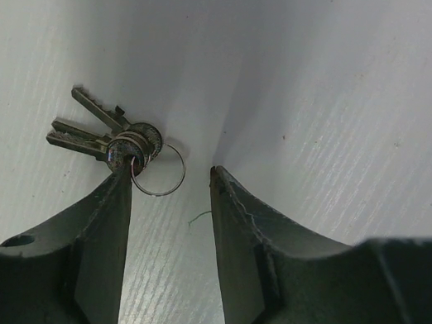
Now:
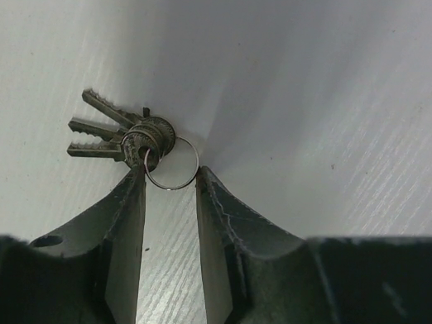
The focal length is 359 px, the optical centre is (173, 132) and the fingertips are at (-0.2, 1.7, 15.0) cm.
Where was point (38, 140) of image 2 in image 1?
out of view
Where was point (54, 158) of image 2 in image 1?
[3, 144]
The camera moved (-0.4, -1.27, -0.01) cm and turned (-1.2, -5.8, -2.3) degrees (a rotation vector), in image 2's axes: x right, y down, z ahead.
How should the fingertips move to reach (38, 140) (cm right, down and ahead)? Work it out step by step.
Match in image 1: out of view, so can't triangulate
Estimated depth ≈ 16.3 cm
Right of the camera = (x − centre x) × depth ÷ focal length = (38 − 173) × 16.3 ÷ 359 = -6.1 cm
Down from the camera = (y − centre y) × depth ÷ focal length = (140 − 132) × 16.3 ÷ 359 = 0.4 cm
From the fingertips = (right, down, depth) − fingertips = (-6.1, 0.4, 16.3) − (-0.2, 1.7, 15.0) = (-5.9, -1.3, 1.3) cm
Between the fingers? no
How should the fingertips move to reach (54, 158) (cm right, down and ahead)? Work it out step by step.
Match in image 1: (3, 144)
Lens distortion: small
With the camera's turn undone = (3, 144) rotated by (1.2, 5.8, 2.3) degrees = (45, 130)
Disparity in y = 130 − 158 = -28 px
Pixels from centre = 130 − 132 = -2 px
Depth = (focal length × move down − pixels from centre × move ahead) ÷ disparity = (359 × (-1.27) − (-2) × (-0.01)) ÷ (-28) = (-455.93 − 0.02) ÷ (-28) = -455.95 ÷ (-28) = 16.3 cm
Right of the camera = (x − centre x) × depth ÷ focal length = (54 − 173) × 16.3 ÷ 359 = -5.4 cm
Down from the camera = (y − centre y) × depth ÷ focal length = (158 − 132) × 16.3 ÷ 359 = 1.2 cm
From the fingertips = (right, down, depth) − fingertips = (-5.4, 1.2, 16.3) − (-0.2, 1.7, 15.0) = (-5.2, -0.5, 1.3) cm
Between the fingers? no
